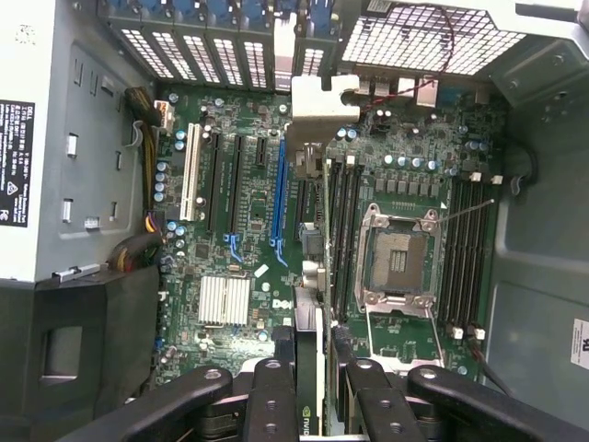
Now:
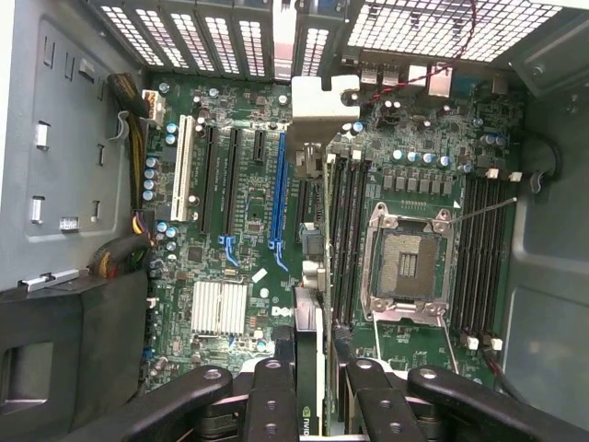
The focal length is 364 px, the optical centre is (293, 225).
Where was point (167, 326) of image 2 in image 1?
[176, 317]
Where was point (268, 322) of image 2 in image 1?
[269, 314]
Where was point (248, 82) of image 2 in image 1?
[250, 92]
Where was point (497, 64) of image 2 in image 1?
[479, 77]
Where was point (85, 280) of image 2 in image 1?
[105, 273]
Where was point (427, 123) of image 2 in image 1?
[416, 131]
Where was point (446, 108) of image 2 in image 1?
[433, 116]
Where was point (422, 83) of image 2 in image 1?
[411, 94]
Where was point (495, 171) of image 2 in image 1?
[478, 175]
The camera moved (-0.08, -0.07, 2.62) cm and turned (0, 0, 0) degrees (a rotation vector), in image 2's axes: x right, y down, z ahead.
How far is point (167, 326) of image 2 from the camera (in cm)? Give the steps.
Match in image 1: (176, 317)
Lens distortion: small
Corrected for the turn = (176, 317) rotated by (0, 0, 0) degrees = (176, 317)
Parallax in x = 176 - 167 = 9 px, too small to triangulate
Estimated depth: about 30.6 cm
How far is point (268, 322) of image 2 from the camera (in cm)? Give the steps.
Match in image 1: (269, 314)
Lens distortion: small
Corrected for the turn = (269, 314) rotated by (0, 0, 0) degrees = (269, 314)
Parallax in y = 314 - 322 = -8 px, too small to triangulate
Estimated depth: about 31.0 cm
